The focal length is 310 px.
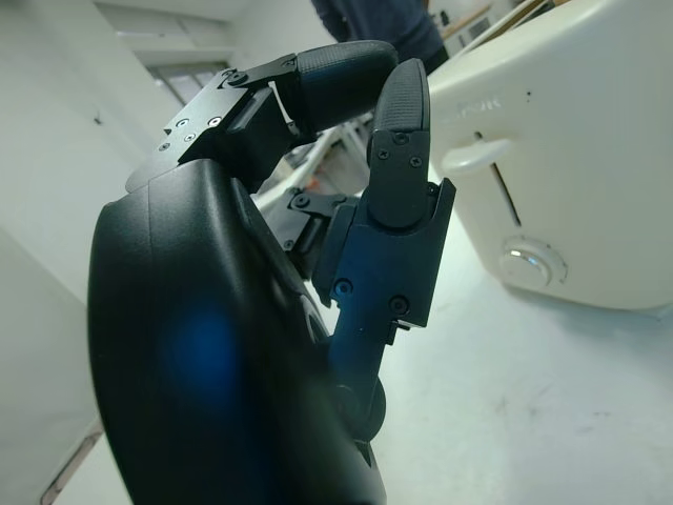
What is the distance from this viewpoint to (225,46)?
3.727 m

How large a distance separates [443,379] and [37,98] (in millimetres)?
2484

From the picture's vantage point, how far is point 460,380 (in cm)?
22.3

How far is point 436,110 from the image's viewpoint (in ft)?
0.603

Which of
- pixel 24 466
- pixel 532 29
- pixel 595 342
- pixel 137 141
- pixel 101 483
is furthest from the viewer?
pixel 137 141

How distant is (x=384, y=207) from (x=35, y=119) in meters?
2.400

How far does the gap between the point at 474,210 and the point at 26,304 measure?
1.862 metres

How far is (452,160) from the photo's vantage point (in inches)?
6.99

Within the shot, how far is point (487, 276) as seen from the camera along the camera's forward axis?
0.281 m

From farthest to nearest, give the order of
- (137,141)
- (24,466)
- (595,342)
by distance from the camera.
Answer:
(137,141) > (24,466) > (595,342)

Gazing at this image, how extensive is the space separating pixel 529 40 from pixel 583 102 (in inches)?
1.43

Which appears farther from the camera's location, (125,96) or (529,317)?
(125,96)

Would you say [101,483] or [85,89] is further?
[85,89]

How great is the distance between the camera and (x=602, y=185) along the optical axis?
0.149m

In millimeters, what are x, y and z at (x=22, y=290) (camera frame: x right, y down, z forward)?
(-1360, 208, 1363)

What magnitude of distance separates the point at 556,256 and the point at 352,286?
0.169m

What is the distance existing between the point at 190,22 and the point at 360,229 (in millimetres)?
4285

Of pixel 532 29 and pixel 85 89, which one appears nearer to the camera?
pixel 532 29

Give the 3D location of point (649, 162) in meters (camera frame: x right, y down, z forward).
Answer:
(0.144, -0.036, 0.136)

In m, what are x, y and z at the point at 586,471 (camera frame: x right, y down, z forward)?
(0.124, 0.110, 0.145)

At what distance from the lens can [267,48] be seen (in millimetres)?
3785

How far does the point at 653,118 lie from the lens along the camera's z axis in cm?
12.8

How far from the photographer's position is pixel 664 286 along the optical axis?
162 mm
